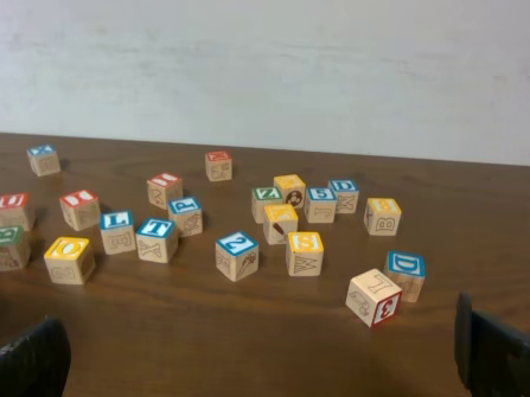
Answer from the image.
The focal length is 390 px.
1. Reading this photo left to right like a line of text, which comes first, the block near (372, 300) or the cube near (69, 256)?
The cube
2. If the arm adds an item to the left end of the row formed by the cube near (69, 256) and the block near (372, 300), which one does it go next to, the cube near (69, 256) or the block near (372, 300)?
The cube
